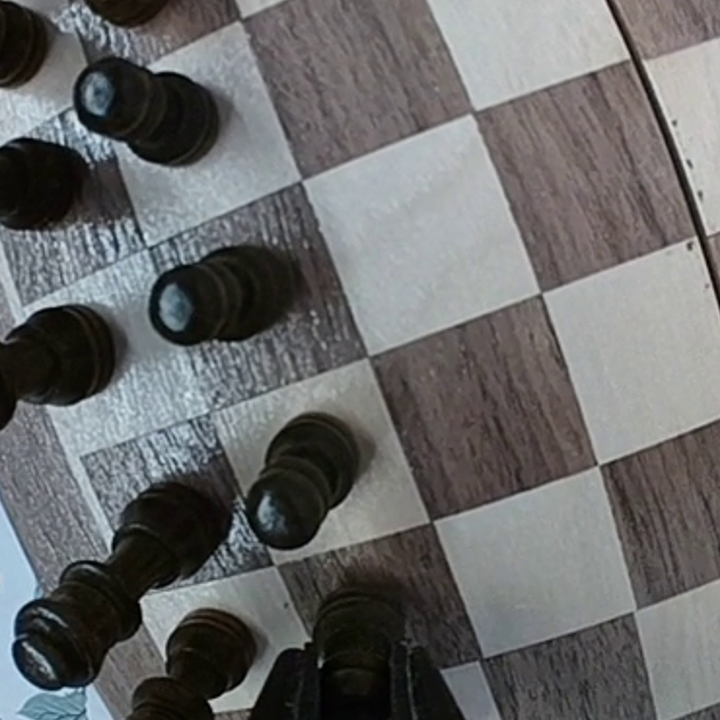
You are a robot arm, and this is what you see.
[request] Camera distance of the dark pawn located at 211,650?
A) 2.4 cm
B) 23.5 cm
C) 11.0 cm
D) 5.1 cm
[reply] C)
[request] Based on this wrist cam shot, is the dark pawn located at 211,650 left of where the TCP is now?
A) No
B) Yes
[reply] B)
